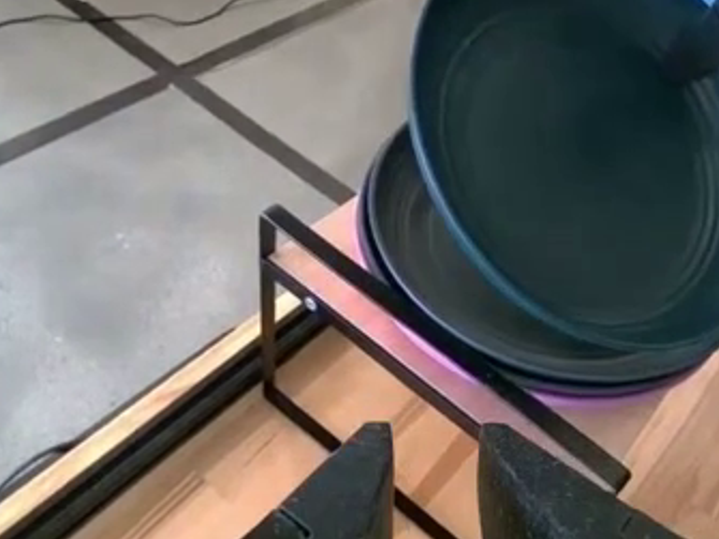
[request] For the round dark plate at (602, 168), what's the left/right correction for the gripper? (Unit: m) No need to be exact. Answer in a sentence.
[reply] In the left-right direction, the round dark plate at (602, 168) is displaced from the claw by 0.10 m to the right.
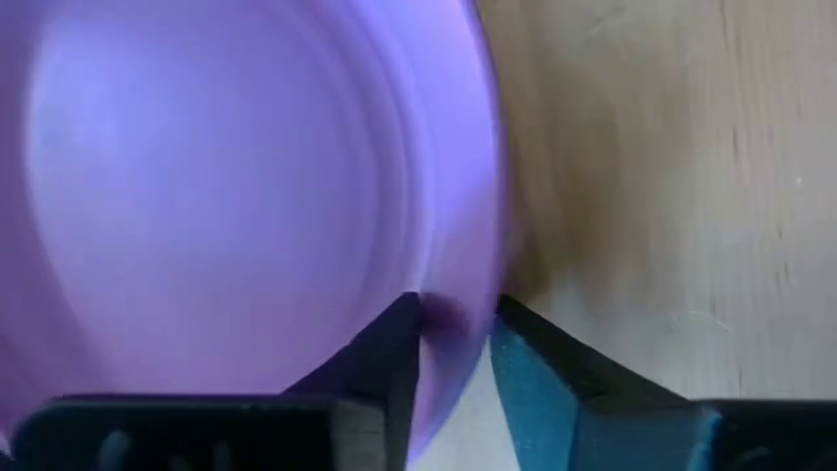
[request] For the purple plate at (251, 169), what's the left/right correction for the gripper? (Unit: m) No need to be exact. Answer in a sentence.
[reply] In the left-right direction, the purple plate at (251, 169) is displaced from the claw by 0.06 m to the left.
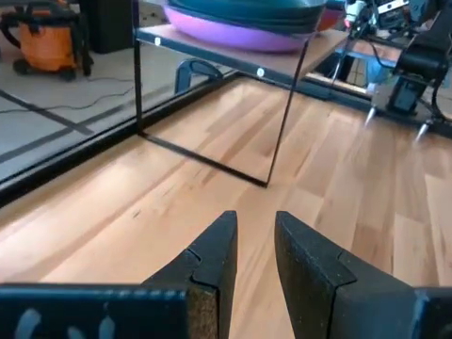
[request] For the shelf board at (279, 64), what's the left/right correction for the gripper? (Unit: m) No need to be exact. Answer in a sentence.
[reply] In the left-right direction, the shelf board at (279, 64) is displaced from the claw by 0.04 m to the right.
